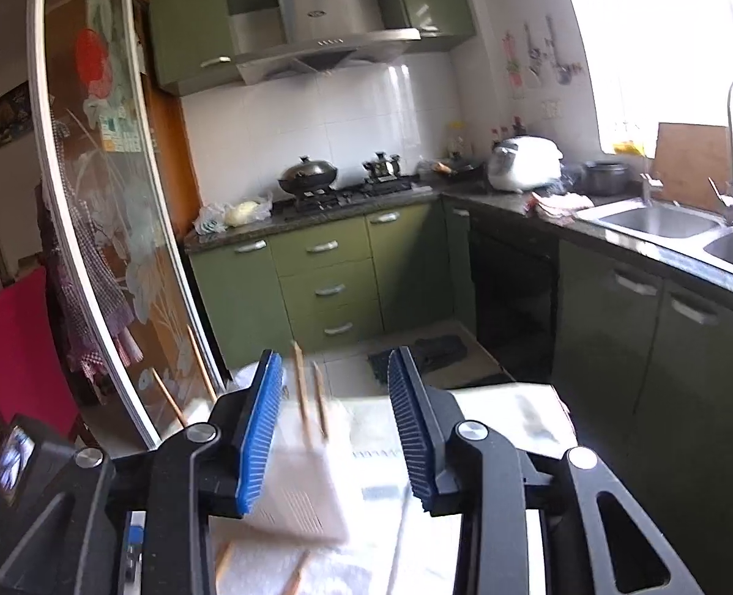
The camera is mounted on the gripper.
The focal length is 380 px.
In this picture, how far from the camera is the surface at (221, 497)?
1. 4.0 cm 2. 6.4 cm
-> 2. 6.4 cm
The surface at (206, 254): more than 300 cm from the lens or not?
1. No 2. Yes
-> 1. No
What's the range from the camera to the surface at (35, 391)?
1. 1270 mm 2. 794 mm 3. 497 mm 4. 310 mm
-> 2. 794 mm
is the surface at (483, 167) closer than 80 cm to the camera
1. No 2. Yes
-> 1. No
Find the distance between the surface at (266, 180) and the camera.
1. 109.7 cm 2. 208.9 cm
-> 2. 208.9 cm
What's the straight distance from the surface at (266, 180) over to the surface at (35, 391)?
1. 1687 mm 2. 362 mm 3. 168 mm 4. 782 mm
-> 1. 1687 mm
